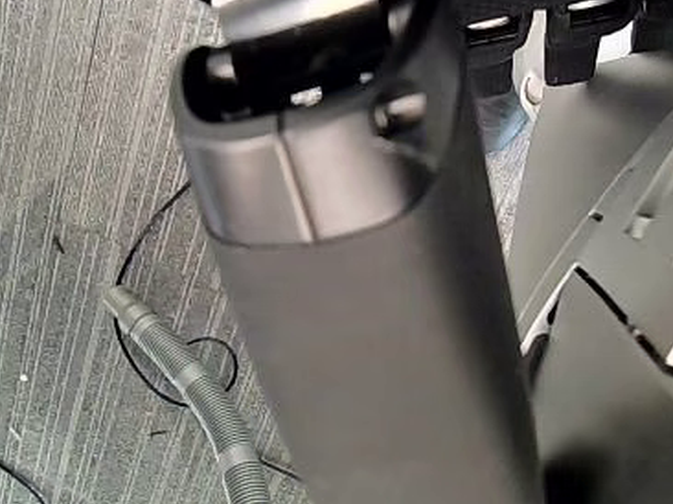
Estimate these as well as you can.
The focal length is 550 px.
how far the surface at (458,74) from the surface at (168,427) about 76.7 cm
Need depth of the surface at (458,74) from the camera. about 4.6 cm
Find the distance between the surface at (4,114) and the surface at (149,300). about 27.0 cm
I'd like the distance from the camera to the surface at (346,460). about 6.0 cm
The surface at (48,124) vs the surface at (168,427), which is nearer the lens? the surface at (48,124)
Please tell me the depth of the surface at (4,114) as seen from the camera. about 63.2 cm
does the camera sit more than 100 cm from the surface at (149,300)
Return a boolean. false
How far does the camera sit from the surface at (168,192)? about 64.9 cm
